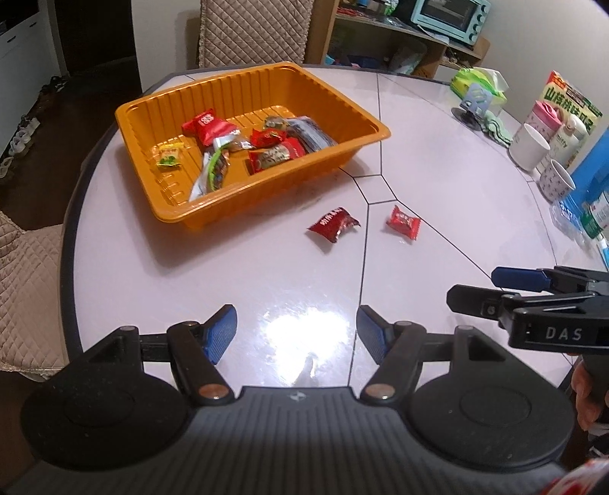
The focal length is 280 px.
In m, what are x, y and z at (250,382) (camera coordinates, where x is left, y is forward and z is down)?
(0.038, 0.209, 0.115)

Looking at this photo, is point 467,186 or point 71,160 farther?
point 71,160

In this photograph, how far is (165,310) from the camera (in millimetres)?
229

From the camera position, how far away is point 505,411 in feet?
0.138

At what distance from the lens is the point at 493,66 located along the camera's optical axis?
3.197 ft

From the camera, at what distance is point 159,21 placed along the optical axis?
864 millimetres

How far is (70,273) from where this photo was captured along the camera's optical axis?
0.737 feet

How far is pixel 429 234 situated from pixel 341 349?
185 mm

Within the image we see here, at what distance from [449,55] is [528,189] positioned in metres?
1.057

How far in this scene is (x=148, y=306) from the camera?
0.228m

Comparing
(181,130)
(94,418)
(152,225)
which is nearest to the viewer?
(94,418)

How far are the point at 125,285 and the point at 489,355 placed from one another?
27.8 cm

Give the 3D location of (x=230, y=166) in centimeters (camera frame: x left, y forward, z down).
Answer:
(8.0, 32.5, -8.9)

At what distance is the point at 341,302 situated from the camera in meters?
0.260

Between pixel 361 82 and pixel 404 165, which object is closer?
pixel 404 165

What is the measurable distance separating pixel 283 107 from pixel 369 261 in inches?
11.00

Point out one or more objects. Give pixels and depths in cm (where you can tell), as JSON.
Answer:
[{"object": "patterned mug", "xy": [557, 181]}, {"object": "white cup", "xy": [529, 146], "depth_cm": 43.4}, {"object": "red-and-brown packet", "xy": [275, 154], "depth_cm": 30.3}, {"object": "small yellow-green candy", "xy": [167, 156], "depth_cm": 30.4}, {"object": "grey striped packet", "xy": [308, 131], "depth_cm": 34.7}, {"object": "red packet", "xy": [203, 124], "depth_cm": 32.5}]

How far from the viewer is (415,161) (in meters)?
0.399
